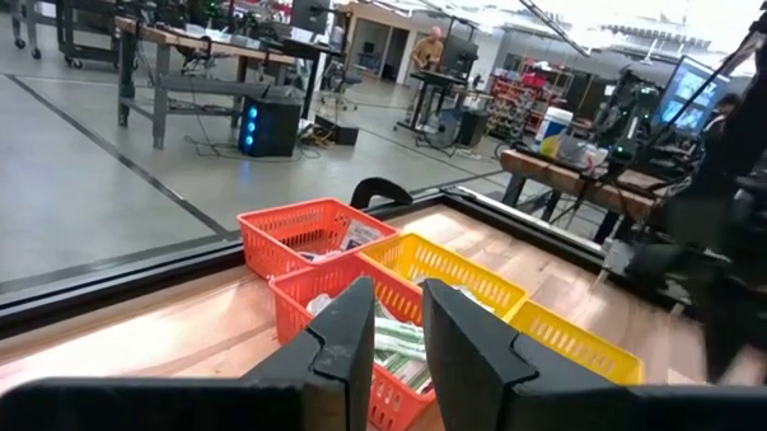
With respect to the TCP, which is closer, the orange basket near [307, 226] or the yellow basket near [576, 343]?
yellow basket
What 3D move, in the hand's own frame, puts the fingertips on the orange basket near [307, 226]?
left: 8.1 cm, then down: 11.5 cm, then forward: 38.7 cm
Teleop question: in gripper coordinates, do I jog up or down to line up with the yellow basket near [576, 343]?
down
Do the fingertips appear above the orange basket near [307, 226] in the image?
no
